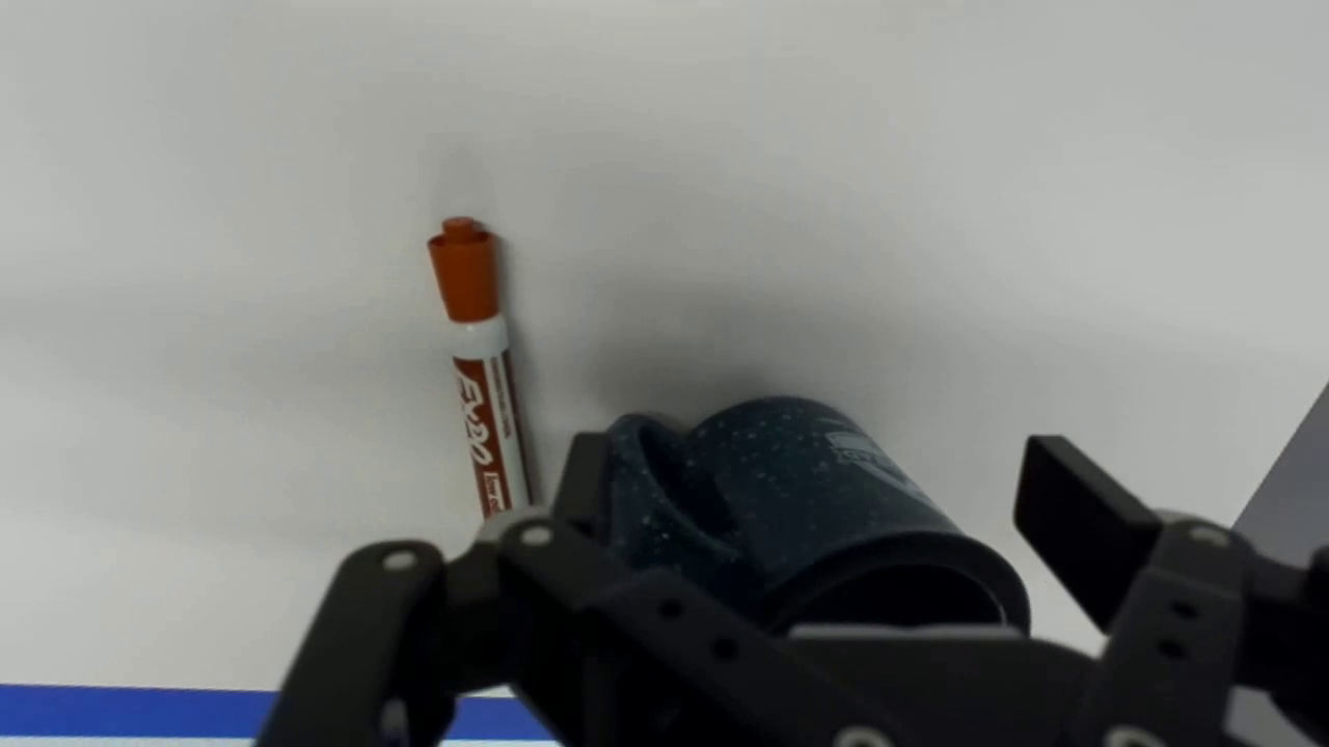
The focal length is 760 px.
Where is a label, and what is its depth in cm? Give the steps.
Position in the image: (482, 375)
Opposite edges: (468, 438), (518, 430)
Span in the image = √((518 − 468)² + (438 − 430)²) = 51 px
Real span ≈ 1.4 cm
Depth = focal length × real span / span in the image = 760 × 1.4 / 51 = 20.9 cm
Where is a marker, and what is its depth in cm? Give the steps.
Position in the image: (463, 245)
Opposite edges: (455, 371), (510, 360)
Span in the image = √((510 − 455)² + (371 − 360)²) = 56 px
Real span ≈ 1.5 cm
Depth = focal length × real span / span in the image = 760 × 1.5 / 56 = 20.4 cm
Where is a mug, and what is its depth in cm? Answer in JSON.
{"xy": [768, 504], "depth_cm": 19.6}
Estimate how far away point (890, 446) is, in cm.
28.5
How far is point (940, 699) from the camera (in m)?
0.09
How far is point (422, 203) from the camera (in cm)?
20.8
